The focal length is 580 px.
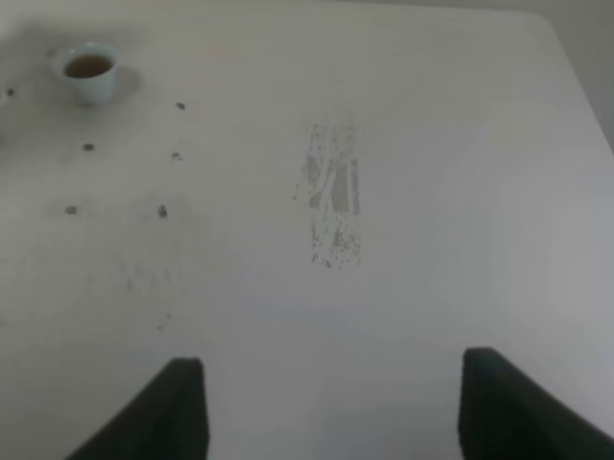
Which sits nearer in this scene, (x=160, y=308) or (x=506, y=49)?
(x=160, y=308)

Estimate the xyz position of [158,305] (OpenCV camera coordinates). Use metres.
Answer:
(-0.106, 0.052, 0.413)

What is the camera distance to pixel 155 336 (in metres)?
0.396

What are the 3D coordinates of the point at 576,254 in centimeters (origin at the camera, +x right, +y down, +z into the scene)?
(21.3, 1.8, 47.2)

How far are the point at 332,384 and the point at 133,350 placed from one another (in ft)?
0.436

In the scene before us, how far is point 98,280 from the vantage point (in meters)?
0.423

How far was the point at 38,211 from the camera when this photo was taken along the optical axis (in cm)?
46.2

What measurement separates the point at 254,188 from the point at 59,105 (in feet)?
0.683

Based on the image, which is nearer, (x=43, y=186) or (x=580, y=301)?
(x=580, y=301)

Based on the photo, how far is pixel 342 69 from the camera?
2.033ft

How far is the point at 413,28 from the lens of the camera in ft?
2.243

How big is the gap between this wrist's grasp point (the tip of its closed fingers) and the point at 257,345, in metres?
0.284

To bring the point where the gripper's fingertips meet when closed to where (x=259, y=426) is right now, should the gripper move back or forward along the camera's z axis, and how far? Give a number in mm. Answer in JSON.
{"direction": "forward", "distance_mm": 240}

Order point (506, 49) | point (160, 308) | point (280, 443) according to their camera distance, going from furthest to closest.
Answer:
point (506, 49)
point (160, 308)
point (280, 443)

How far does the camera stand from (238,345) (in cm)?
39.6

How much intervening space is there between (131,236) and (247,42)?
28.9 centimetres

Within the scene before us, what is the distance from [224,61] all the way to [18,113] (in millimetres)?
204

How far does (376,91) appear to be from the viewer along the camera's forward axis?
59.9 cm

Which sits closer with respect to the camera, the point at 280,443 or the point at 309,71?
the point at 280,443

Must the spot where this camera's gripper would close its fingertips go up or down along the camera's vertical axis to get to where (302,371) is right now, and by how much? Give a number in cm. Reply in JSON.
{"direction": "down", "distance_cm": 6.3}

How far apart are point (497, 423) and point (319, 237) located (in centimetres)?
36.8

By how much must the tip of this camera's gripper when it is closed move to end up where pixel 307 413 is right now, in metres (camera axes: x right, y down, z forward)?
(-0.004, 0.085, 0.248)

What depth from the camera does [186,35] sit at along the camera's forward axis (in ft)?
2.094

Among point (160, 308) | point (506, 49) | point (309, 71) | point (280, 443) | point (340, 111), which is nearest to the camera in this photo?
point (280, 443)

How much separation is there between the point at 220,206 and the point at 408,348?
0.190 meters

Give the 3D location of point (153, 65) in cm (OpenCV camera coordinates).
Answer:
(-15.9, -16.9, 59.8)

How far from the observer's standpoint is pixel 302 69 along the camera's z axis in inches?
24.19
